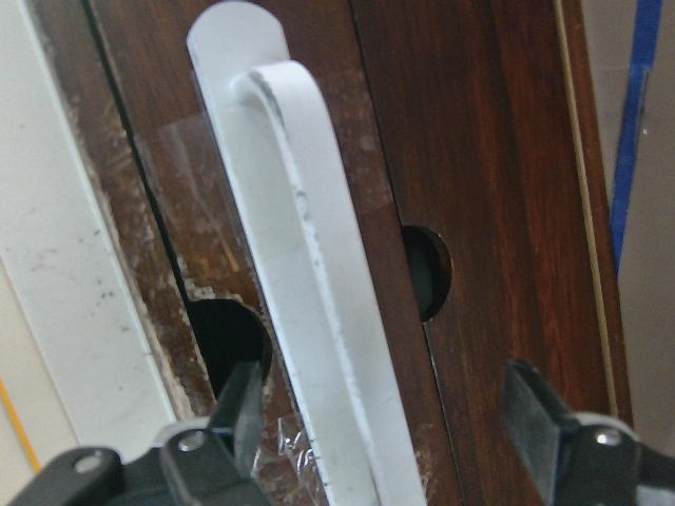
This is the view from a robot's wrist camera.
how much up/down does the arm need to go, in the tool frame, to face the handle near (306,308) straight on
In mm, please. up by 21 mm
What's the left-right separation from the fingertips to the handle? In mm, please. left by 24 mm
